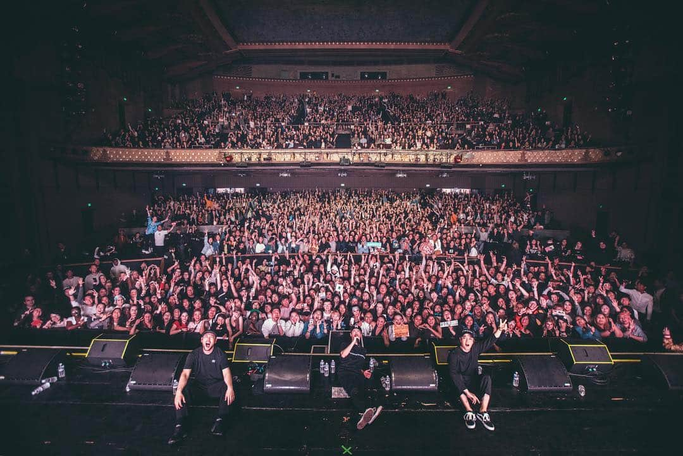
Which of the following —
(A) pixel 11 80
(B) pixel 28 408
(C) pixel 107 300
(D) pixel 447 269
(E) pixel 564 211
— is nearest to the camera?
(B) pixel 28 408

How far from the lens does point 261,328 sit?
612 cm

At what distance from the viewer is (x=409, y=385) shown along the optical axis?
4547mm

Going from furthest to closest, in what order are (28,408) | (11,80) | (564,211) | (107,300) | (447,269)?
(564,211) > (11,80) > (447,269) > (107,300) > (28,408)

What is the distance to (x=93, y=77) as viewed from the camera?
13305mm

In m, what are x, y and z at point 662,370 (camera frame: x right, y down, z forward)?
(5.00, 2.22, 4.65)

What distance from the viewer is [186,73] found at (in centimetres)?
1886

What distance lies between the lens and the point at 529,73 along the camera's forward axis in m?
17.3

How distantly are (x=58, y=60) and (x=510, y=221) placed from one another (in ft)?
63.6

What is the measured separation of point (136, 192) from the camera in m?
16.1

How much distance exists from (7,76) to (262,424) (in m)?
14.1

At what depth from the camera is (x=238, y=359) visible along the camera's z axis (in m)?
5.09

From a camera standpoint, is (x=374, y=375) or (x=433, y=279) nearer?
(x=374, y=375)

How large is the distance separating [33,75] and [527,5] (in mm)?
18596

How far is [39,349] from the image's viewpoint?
510cm

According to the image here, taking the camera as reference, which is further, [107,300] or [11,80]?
[11,80]

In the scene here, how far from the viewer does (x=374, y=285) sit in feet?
26.1

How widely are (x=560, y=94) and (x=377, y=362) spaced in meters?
17.6

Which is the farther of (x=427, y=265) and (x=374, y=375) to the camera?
(x=427, y=265)

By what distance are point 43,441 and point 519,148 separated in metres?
17.5

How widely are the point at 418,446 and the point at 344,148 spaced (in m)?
13.4

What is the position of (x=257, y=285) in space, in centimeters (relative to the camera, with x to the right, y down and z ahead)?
(-214, 148, 762)

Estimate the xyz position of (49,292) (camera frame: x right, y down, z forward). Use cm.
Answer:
(-794, 175, 812)
